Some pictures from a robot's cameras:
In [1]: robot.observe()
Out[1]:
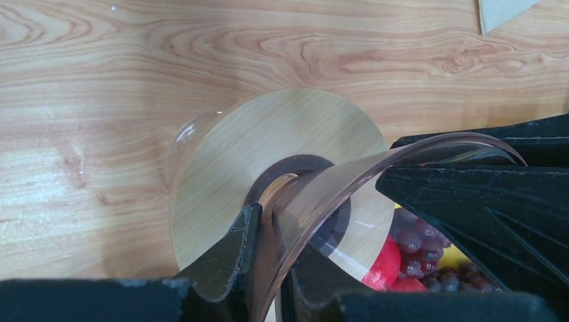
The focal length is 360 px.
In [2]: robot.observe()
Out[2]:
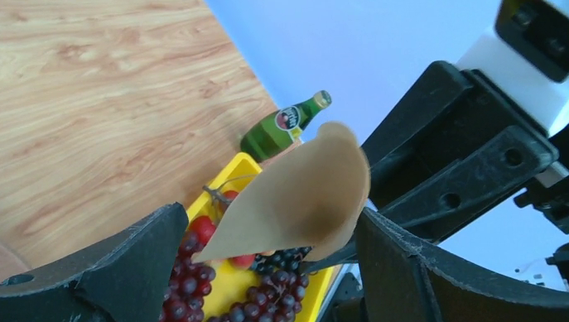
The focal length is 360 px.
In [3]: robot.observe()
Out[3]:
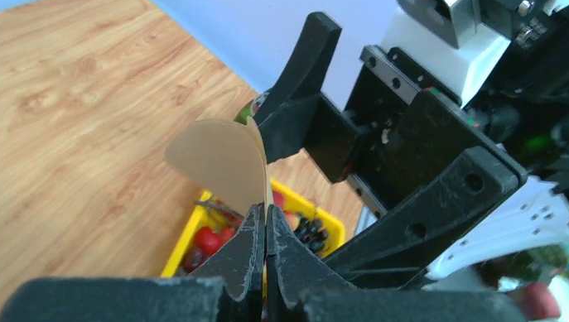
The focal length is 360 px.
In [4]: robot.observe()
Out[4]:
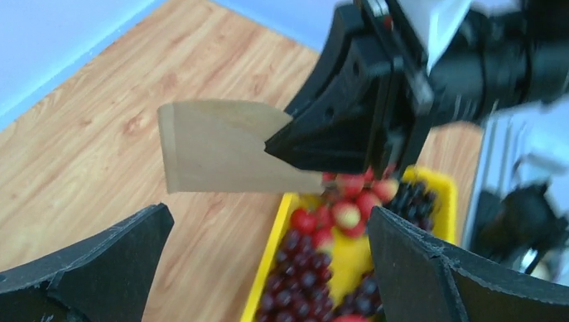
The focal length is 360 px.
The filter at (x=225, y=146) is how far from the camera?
The photo places the filter at (x=225, y=146) at a depth of 8.8 inches.
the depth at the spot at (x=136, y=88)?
The depth of the spot at (x=136, y=88) is 24.1 inches.
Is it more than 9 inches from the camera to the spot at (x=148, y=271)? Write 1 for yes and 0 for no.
0
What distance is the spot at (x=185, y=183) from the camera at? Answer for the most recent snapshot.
Seen from the camera, the spot at (x=185, y=183) lies at a depth of 9.1 inches.
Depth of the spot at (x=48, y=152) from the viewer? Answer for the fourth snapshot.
The spot at (x=48, y=152) has a depth from the camera of 20.3 inches.
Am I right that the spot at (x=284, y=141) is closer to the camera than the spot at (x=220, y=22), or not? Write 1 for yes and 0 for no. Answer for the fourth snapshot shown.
1
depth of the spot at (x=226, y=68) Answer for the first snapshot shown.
Relative to the camera, the spot at (x=226, y=68) sits at a depth of 11.3 inches.
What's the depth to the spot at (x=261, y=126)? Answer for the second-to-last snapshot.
The spot at (x=261, y=126) has a depth from the camera of 8.6 inches.
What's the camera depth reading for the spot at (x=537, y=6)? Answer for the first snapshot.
The depth of the spot at (x=537, y=6) is 17.0 inches.
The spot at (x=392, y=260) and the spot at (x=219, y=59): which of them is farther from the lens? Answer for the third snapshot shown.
Of the spot at (x=392, y=260) and the spot at (x=219, y=59), the camera is farther from the spot at (x=219, y=59).
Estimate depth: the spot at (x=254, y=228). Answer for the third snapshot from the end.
Along the camera's viewing axis, the spot at (x=254, y=228) is 6.4 inches out.
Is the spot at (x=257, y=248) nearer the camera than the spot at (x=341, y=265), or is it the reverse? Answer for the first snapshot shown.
Comparing the spot at (x=257, y=248) with the spot at (x=341, y=265), the nearer to the camera is the spot at (x=257, y=248).
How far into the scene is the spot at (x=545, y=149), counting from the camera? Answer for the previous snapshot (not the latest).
As far as I can tell, the spot at (x=545, y=149) is 9.3 inches from the camera.
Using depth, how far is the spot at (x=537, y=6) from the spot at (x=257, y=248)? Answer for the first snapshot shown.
The spot at (x=537, y=6) and the spot at (x=257, y=248) are 19.2 inches apart.
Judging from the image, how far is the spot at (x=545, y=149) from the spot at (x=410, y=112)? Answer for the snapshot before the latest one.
The actual distance between the spot at (x=545, y=149) and the spot at (x=410, y=112) is close to 4.7 inches.
